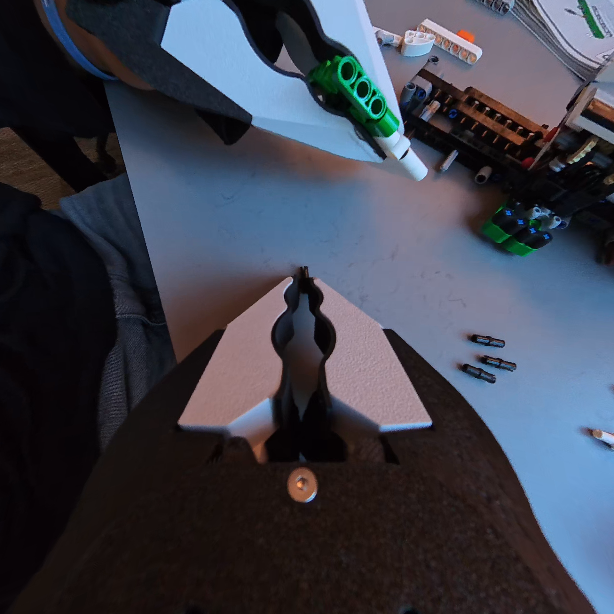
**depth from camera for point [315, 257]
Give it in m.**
0.16 meters

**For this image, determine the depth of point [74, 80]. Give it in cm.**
19 centimeters

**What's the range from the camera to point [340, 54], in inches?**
4 inches

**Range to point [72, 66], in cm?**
18 centimeters

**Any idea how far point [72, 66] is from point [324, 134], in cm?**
21 centimeters

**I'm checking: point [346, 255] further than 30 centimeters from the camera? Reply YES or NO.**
NO

